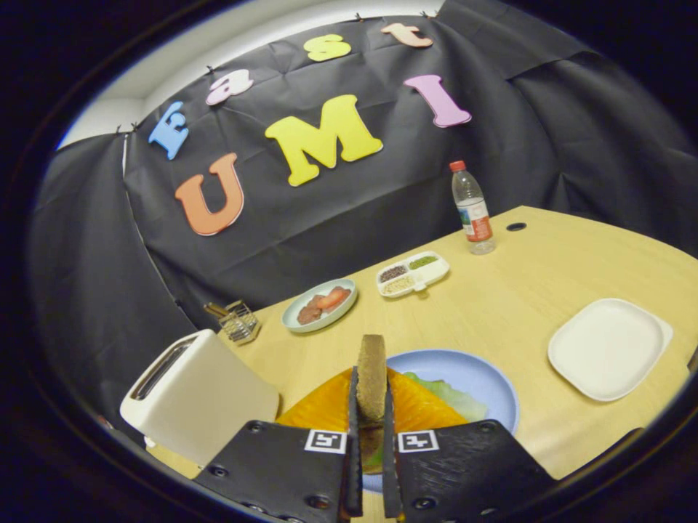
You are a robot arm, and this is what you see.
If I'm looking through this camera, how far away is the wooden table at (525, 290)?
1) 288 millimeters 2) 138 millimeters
1
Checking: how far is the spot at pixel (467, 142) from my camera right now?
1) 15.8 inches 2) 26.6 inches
2
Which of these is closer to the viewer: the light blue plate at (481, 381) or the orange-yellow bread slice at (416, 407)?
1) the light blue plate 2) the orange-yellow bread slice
2
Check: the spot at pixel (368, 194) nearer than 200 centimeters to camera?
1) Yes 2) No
1
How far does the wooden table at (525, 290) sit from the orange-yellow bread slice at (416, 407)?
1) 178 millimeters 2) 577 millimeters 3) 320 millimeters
3
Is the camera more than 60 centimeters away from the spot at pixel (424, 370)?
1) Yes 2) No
2
